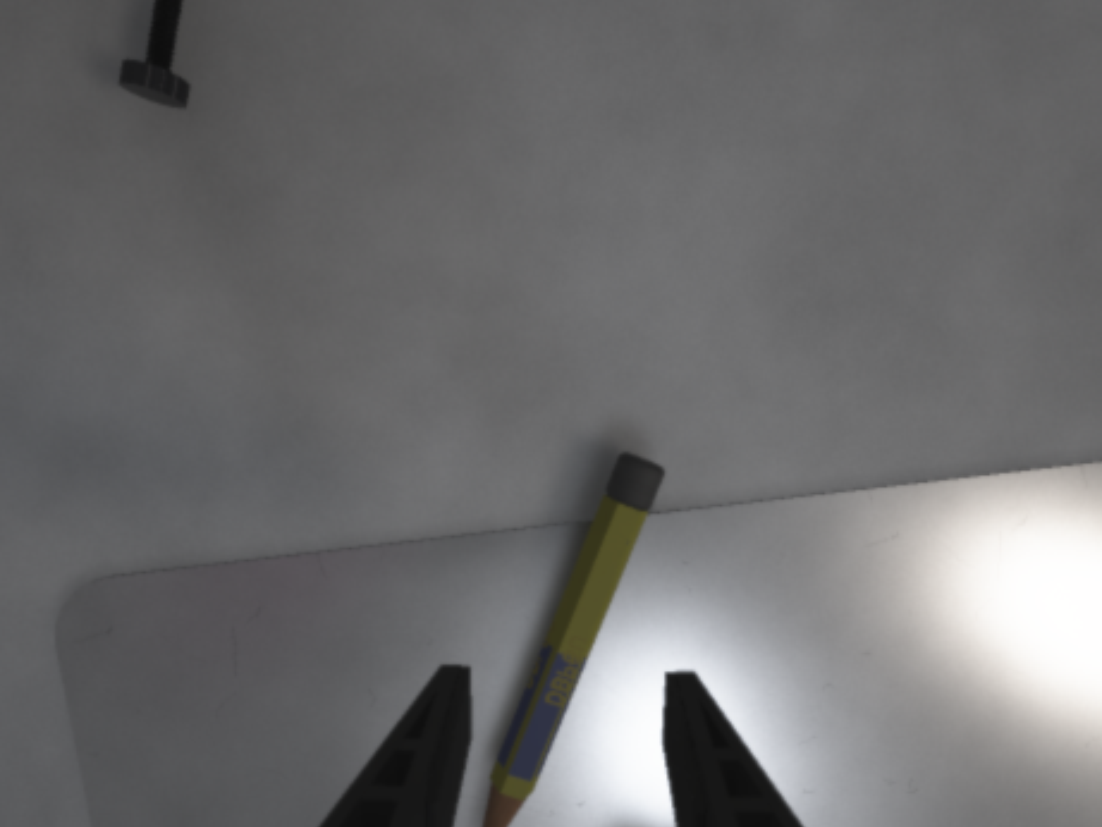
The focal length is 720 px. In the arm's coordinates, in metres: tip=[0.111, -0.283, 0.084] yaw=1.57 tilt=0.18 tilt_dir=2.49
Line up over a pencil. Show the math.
Pencil: pixel (570, 644)
Spot straight below the gripper: (542, 587)
Offset right in the picture ≈ 0.006 m
Offset up in the picture ≈ -0.009 m
Picture right, in the arm's axes = (cos(yaw), sin(yaw)) = (cos(1.57), sin(1.57)) = (0.001, 1.000)
Picture up, in the arm's axes = (-sin(yaw), cos(yaw)) = (-1.000, 0.001)
Move = offset right · picture right + offset up · picture up = 0.006 · (0.001, 1.000) + (-0.009) · (-1.000, 0.001) = (0.009, 0.006) m
New position = tip + move = (0.111, -0.283) + (0.009, 0.006) = (0.120, -0.277) m
Distance to move = √(0.009² + 0.006²) = 0.011 m
Already lined up (within 0.02 m)? 0.011 < 0.02, so yes
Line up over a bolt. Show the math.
Bolt: pixel (168, 8)
Spot straight below the gripper: (542, 587)
Offset right in the picture ≈ -0.074 m
Offset up in the picture ≈ 0.119 m
Picture right, in the arm's axes = (cos(yaw), sin(yaw)) = (cos(1.57), sin(1.57)) = (0.001, 1.000)
Picture up, in the arm's axes = (-sin(yaw), cos(yaw)) = (-1.000, 0.001)
Move = offset right · picture right + offset up · picture up = -0.074 · (0.001, 1.000) + 0.119 · (-1.000, 0.001) = (-0.119, -0.074) m
New position = tip + move = (0.111, -0.283) + (-0.119, -0.074) = (-0.008, -0.357) m
Distance to move = √((-0.119)² + (-0.074)²) = 0.140 m
Already lined up (within 0.02 m)? 0.140 ≥ 0.02, so no
